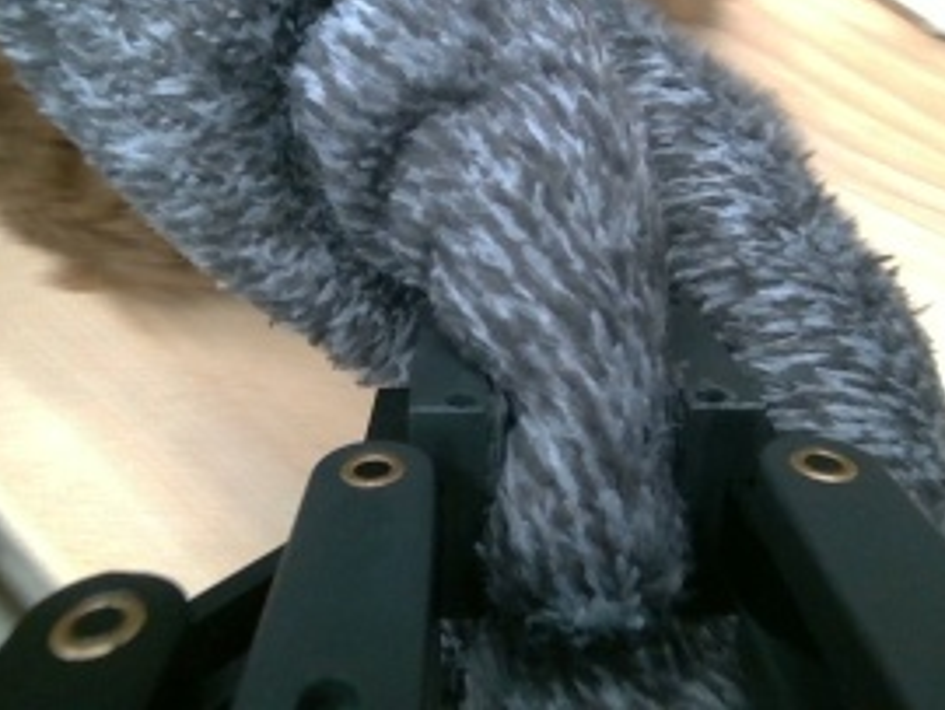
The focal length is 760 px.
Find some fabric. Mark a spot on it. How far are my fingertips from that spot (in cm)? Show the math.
Where the fingertips would meet: at (545, 334), depth ≈ 11.2 cm
Fabric: at (386, 103), depth ≈ 9.1 cm
Forward = object depth - fingertip depth = 9.1 - 11.2 = -2.1 cm
Right of the fingertips ≈ -2.1 cm
Down from the fingertips ≈ -2.9 cm
Straight-line distance = √(forward² + right² + down²) = √((-2.1)² + (-2.1)² + (-2.9)²) = 4.2 cm
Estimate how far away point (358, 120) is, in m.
0.092
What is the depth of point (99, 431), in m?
0.191
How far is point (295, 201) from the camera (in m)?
0.108
